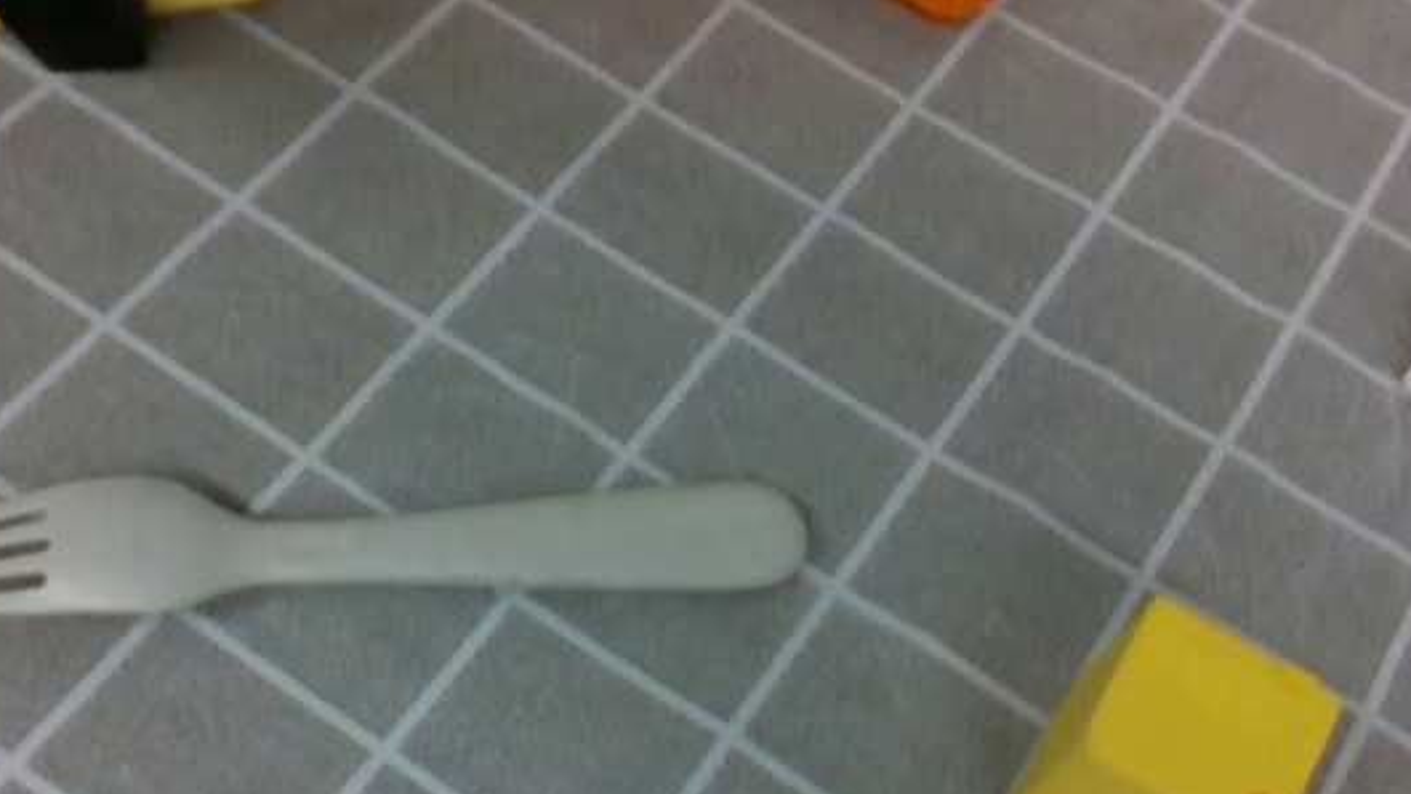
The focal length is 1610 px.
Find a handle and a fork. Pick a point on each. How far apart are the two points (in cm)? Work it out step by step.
Handle: at (712, 534), depth ≈ 29.7 cm
Fork: at (107, 542), depth ≈ 27.3 cm
Difference across the image ≈ 10.4 cm
Depth difference = 29.7 - 27.3 = 2.4 cm
Distance = √(difference across the image² + depth difference²) = √(10.4² + 2.4²) = 10.7 cm
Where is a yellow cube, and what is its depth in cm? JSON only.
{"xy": [1172, 768], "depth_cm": 25.7}
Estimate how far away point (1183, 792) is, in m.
0.26
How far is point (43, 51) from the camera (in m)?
0.33
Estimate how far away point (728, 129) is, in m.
0.35
